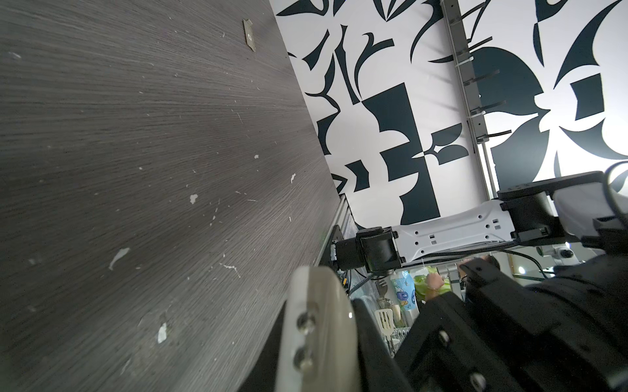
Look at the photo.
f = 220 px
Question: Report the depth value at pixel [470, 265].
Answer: 5.0 in

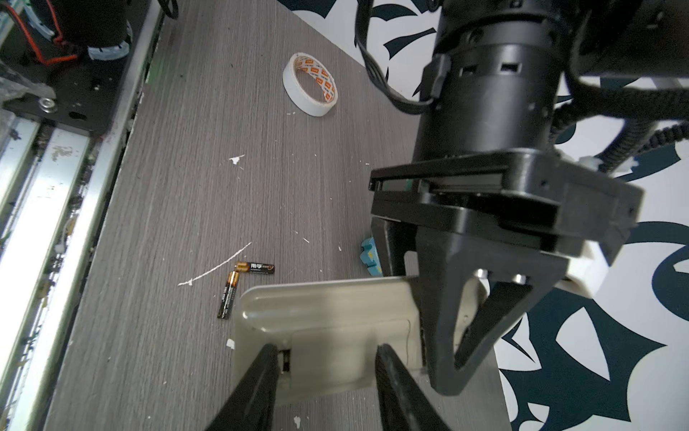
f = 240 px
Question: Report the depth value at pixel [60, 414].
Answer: 6.4 in

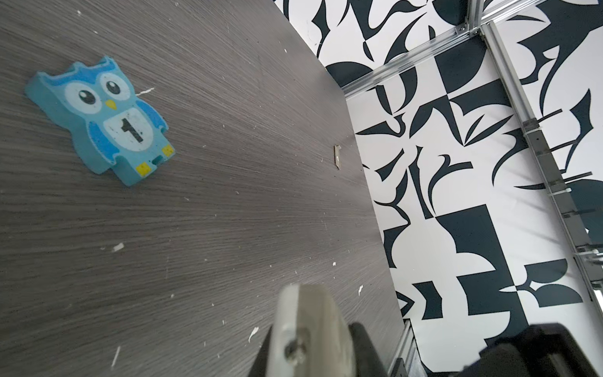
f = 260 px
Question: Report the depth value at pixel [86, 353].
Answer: 5.5 in

